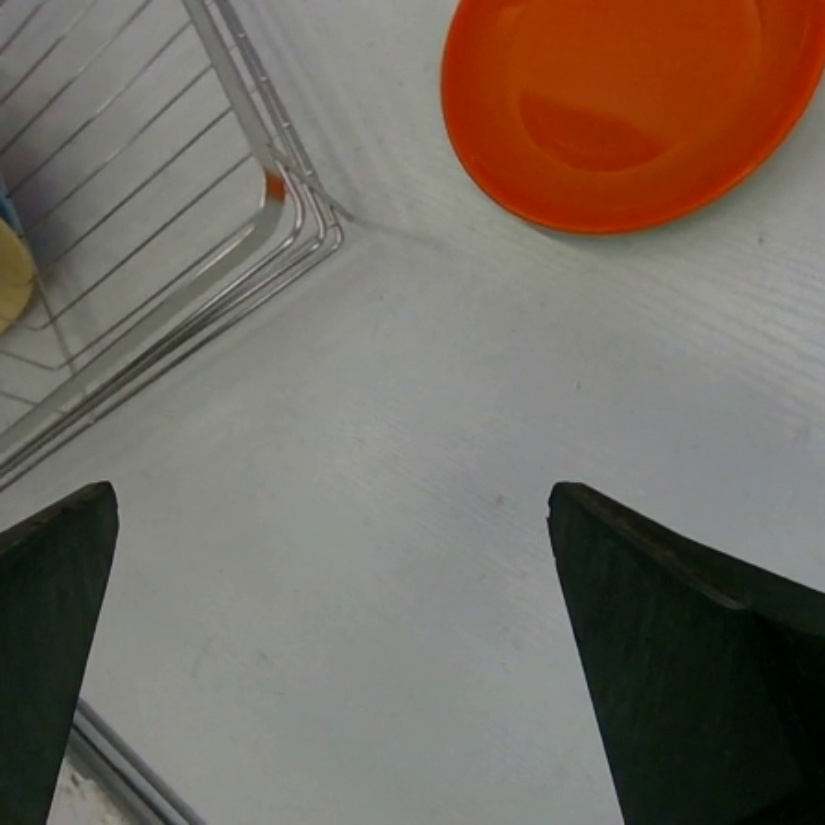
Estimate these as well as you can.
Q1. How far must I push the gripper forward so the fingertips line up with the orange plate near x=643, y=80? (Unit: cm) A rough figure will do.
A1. About 21 centimeters

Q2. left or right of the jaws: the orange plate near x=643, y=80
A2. Right

